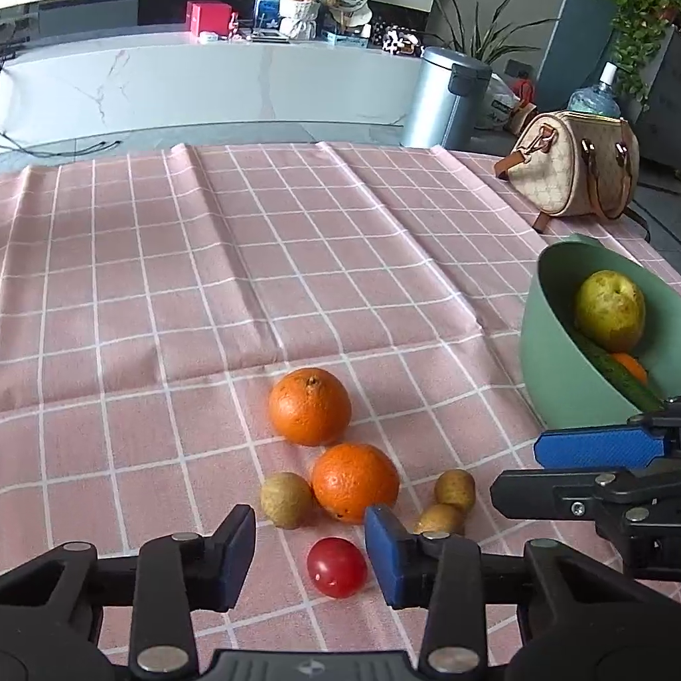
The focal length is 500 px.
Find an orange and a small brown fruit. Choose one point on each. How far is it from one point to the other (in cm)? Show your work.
Orange: pixel (353, 476), depth ≈ 22.5 cm
Small brown fruit: pixel (287, 498), depth ≈ 23.1 cm
Difference in the image plane ≈ 3.3 cm
Depth difference = 23.1 - 22.5 = 0.6 cm
Distance = sqrt(difference in the image plane^2 + depth difference^2) = sqrt(3.3^2 + 0.6^2) = 3.4 cm
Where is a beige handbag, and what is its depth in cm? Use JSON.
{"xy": [574, 165], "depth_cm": 47.6}
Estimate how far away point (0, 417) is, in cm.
25.2
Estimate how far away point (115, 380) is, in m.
0.281
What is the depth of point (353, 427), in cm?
29.0
